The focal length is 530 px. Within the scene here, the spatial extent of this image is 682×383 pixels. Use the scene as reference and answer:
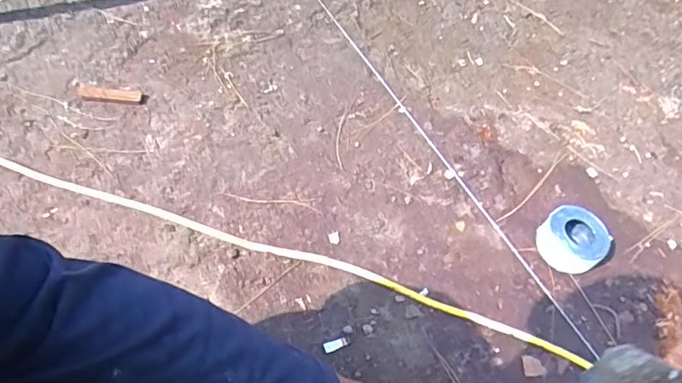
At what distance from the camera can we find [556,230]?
2.325 feet

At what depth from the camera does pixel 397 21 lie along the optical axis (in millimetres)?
949

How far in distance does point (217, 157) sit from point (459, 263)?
36.3 centimetres

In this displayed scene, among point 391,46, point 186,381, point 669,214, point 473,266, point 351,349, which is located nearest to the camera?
point 186,381

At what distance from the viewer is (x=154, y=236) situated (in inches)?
26.58

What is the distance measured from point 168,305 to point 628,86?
2.921 ft

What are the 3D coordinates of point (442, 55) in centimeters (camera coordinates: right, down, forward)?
(17.7, -23.7, 92.9)

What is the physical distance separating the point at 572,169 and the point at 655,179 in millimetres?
134

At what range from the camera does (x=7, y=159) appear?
680 millimetres

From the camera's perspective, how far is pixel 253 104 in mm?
802

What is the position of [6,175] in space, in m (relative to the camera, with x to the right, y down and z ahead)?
(-0.426, -0.020, 0.678)

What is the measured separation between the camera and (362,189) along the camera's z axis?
2.475 feet

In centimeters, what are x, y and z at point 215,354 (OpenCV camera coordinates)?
(-8.1, 10.5, 34.4)

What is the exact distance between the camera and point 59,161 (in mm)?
704

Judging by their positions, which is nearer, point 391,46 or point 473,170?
point 473,170

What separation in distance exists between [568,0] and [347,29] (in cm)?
45.9

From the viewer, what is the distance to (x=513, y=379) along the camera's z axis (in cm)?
64.1

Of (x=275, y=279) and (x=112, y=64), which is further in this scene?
(x=112, y=64)

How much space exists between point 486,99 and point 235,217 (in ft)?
1.509

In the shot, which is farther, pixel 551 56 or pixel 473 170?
pixel 551 56

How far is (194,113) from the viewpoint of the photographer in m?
0.776

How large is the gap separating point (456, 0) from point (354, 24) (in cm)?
21.4

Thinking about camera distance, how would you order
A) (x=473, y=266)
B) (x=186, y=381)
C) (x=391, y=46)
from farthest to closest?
(x=391, y=46)
(x=473, y=266)
(x=186, y=381)
